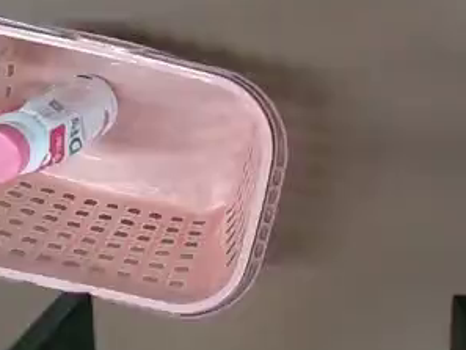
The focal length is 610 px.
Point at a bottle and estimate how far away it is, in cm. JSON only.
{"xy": [32, 137], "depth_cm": 43.2}
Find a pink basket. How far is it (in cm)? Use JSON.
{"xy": [154, 222], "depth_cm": 60.1}
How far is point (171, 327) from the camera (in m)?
0.66
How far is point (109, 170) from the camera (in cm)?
62.1
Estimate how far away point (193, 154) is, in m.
0.62
